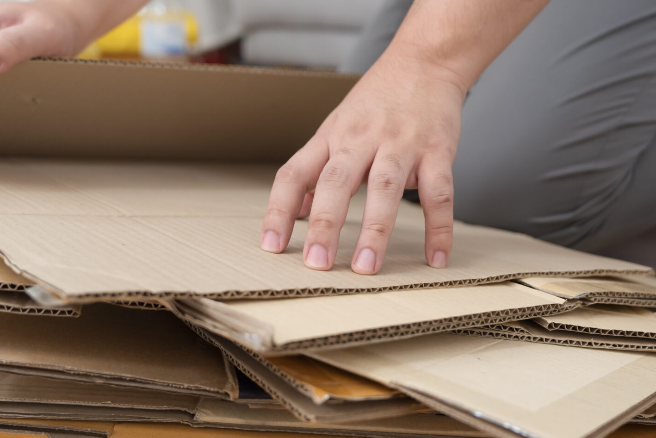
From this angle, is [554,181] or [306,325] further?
[554,181]

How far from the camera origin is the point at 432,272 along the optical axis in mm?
559

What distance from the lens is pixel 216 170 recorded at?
865 millimetres

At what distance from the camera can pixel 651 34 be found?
0.89 m

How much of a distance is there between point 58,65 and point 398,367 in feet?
1.32

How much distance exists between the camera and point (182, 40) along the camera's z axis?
6.62 ft

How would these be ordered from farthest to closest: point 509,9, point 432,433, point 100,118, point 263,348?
point 100,118 > point 509,9 > point 432,433 > point 263,348

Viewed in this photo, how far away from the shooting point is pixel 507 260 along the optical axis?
2.07 feet

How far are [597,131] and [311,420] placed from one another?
58cm

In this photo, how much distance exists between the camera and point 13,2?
74 cm

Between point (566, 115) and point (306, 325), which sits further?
point (566, 115)

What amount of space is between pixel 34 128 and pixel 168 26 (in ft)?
4.26

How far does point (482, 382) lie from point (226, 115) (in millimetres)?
464

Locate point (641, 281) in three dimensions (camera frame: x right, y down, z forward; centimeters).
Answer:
(25, 5, 68)

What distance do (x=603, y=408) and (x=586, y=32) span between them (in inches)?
22.0

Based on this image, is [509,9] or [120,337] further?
[509,9]

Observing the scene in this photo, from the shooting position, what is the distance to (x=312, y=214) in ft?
1.72

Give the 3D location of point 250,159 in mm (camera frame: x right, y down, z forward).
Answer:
(-88, -68, 939)

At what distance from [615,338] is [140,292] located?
315 millimetres

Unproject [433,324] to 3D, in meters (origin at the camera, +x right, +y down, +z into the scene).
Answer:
(0.06, 0.06, 0.47)

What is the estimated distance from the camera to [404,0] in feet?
3.71

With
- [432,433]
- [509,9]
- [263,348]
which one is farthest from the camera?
[509,9]

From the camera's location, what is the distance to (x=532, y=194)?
881mm
